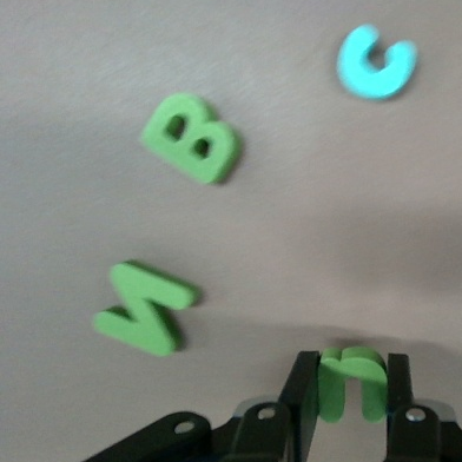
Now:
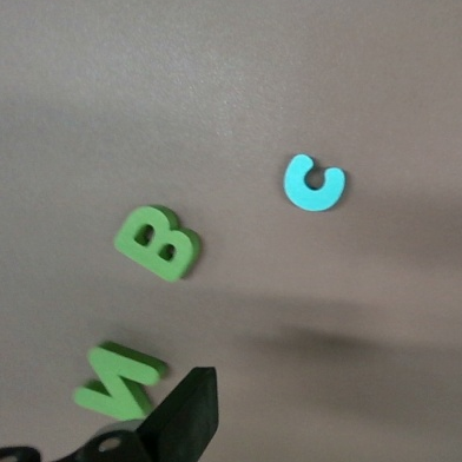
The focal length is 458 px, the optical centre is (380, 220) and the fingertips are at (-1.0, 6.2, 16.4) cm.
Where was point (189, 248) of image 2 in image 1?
[226, 144]
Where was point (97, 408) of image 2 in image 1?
[120, 336]
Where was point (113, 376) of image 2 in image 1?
[139, 300]
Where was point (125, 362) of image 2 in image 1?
[152, 283]
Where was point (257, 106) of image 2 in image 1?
out of view
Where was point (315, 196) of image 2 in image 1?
[377, 77]
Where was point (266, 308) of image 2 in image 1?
[316, 218]
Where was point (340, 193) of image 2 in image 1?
[408, 73]
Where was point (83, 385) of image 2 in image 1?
[104, 311]
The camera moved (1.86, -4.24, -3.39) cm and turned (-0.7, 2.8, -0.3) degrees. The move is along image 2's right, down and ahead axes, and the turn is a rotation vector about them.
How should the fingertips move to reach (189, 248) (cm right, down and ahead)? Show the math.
In image 1: (226, 144)
Lens distortion: small
Corrected for the turn = (226, 144) rotated by (0.7, -2.8, 0.3) degrees = (201, 136)
Shift in y = 136 - 248 = -112 px
Pixels from centre = 136 - 220 = -84 px
Depth = (focal length * move down - pixels from centre * move ahead) / shift = (458 * (-4.24) - (-84) * (-3.39)) / (-112) = (-1941.92 - 284.76) / (-112) = -2226.68 / (-112) = 19.9 cm
Right of the camera = (x - centre x) * depth / focal length = (189 - 380) * 19.9 / 458 = -8.3 cm
Down from the camera = (y - centre y) * depth / focal length = (248 - 220) * 19.9 / 458 = 1.2 cm
Offset = (right, down, depth) - fingertips = (-8.3, 1.2, 19.9) - (-1.0, 6.2, 16.4) = (-7.3, -5.0, 3.5) cm
Between the fingers? no
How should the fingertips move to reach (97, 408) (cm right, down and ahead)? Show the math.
In image 1: (120, 336)
Lens distortion: small
Corrected for the turn = (120, 336) rotated by (0.7, -2.8, 0.3) degrees = (90, 332)
Shift in y = 332 - 408 = -76 px
Pixels from centre = 332 - 220 = 112 px
Depth = (focal length * move down - pixels from centre * move ahead) / shift = (458 * (-4.24) - 112 * (-3.39)) / (-76) = (-1941.92 - (-379.68)) / (-76) = -1562.24 / (-76) = 20.6 cm
Right of the camera: about -12.9 cm
Down from the camera: about 8.5 cm
Offset = (right, down, depth) - fingertips = (-12.9, 8.5, 20.6) - (-1.0, 6.2, 16.4) = (-11.9, 2.3, 4.2) cm
Between the fingers? no
